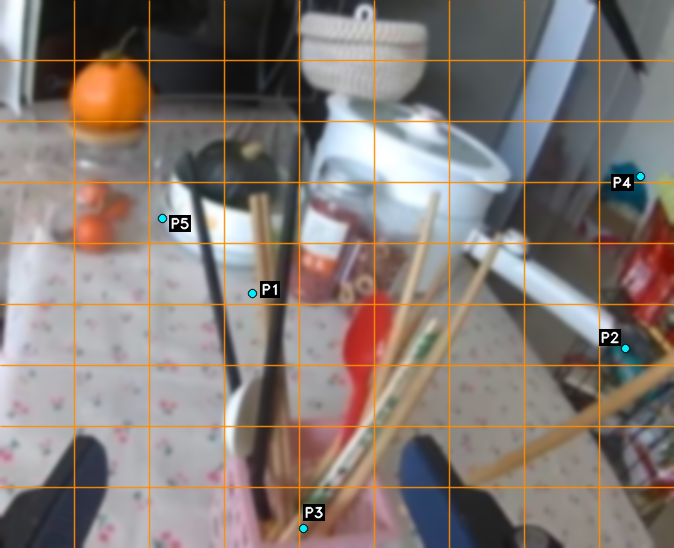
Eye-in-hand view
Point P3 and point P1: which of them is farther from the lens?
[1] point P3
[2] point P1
[2]
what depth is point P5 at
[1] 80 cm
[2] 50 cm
[2]
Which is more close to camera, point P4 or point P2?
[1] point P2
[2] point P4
[1]
